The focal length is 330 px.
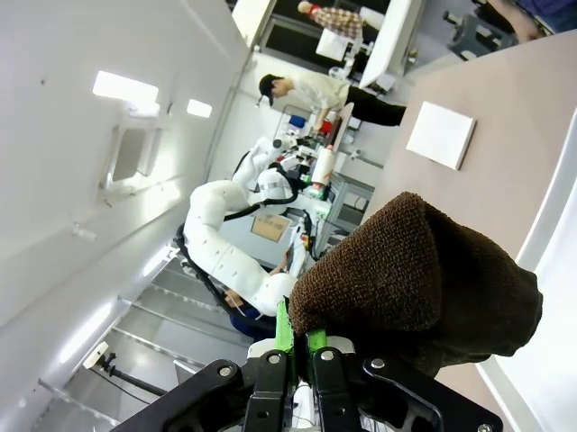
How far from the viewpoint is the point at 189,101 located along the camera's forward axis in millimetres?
3456

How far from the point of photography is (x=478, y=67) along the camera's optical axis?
0.571 m

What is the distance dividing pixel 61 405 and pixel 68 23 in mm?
3194

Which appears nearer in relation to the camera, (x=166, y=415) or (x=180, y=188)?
(x=166, y=415)

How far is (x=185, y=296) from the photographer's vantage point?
4304 millimetres

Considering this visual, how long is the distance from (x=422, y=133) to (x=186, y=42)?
293.0 cm

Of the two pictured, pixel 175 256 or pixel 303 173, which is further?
pixel 175 256

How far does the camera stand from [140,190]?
10.081 feet

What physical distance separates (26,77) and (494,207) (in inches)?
79.15

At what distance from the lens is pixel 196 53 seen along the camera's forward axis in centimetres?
308.8

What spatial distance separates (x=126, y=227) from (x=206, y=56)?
6.782 feet

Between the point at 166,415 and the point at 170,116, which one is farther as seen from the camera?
the point at 170,116

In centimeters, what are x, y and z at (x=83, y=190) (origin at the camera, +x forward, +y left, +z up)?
(214.9, 154.5, 23.8)

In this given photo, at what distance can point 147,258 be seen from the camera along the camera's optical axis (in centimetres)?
387.6

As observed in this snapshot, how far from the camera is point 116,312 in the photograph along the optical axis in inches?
130.54

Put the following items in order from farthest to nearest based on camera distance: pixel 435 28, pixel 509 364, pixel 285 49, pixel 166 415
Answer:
1. pixel 285 49
2. pixel 435 28
3. pixel 509 364
4. pixel 166 415

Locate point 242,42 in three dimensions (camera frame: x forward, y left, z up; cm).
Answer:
(424.6, 65.7, 258.3)

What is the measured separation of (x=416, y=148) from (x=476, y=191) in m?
0.168

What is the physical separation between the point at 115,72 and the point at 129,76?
0.630 feet

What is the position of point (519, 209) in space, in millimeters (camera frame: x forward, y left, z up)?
(369, -312, 17)

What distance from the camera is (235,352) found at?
382.8 centimetres

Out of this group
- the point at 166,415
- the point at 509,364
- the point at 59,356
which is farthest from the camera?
the point at 59,356

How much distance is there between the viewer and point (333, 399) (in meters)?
0.078
